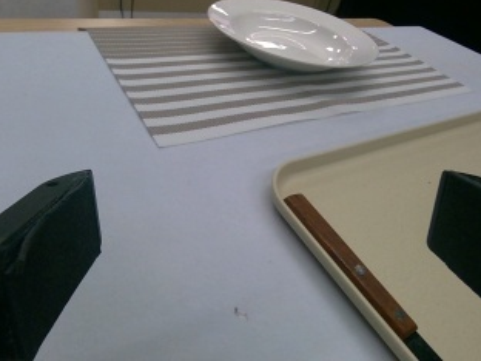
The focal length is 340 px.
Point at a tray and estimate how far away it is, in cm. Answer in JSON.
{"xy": [367, 182], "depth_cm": 25.7}
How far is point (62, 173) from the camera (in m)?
0.217
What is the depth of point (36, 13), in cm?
218.9
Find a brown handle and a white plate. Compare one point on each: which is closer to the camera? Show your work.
Brown handle: pixel (329, 239), depth: about 19.3 cm
White plate: pixel (292, 36), depth: about 45.8 cm
Comparison: 19.3 < 45.8
Closer to the camera: brown handle
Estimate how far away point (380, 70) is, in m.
0.454
